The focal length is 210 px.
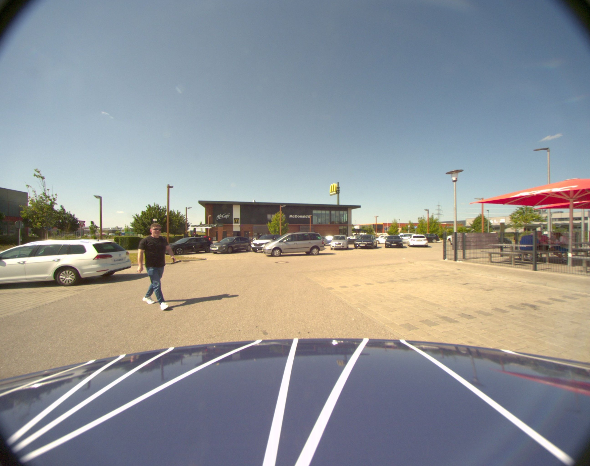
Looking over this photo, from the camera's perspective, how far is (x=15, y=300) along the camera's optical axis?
18.9 ft

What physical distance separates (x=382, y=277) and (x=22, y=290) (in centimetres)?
1201

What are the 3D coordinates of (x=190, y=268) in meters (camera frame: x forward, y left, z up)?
(10.38, 5.30, -1.67)

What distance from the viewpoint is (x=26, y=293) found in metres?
6.46

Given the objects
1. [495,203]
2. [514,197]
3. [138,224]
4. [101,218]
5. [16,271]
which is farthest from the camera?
[138,224]

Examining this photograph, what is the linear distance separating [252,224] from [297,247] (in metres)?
38.5

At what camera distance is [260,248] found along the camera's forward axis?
17906 mm

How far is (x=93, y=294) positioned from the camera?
6.28 metres

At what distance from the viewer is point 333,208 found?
56509 mm

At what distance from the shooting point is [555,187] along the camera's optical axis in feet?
24.1

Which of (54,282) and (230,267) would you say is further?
(230,267)

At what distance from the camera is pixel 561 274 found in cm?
671

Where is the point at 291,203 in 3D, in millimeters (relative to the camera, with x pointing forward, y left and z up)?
(51056, 1279, 7929)

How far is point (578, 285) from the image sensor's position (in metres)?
5.26

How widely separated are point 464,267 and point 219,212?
158ft

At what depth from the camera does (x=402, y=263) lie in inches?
405

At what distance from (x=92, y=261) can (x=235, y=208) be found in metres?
44.5

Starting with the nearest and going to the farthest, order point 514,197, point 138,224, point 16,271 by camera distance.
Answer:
point 16,271 → point 514,197 → point 138,224

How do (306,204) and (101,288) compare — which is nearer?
(101,288)

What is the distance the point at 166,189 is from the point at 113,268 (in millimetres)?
12773

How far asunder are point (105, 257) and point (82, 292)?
4.06 ft

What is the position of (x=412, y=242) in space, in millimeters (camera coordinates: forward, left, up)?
(22951, -12846, -839)
